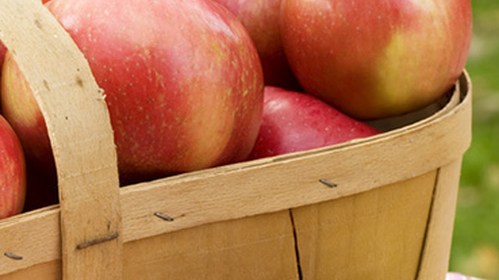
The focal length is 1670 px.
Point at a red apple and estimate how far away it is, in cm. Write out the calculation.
Pixel: (156, 79)
Opposite edges: (10, 57), (261, 100)
Span in the image = √((261 − 10)² + (100 − 57)²) = 255 px
True span ≈ 8.7 cm
Depth = focal length × true span ÷ span in the image = 1670 × 8.7 ÷ 255 = 57.0 cm
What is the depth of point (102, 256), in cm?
54.1
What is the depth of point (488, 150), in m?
1.03
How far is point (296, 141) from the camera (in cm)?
61.6
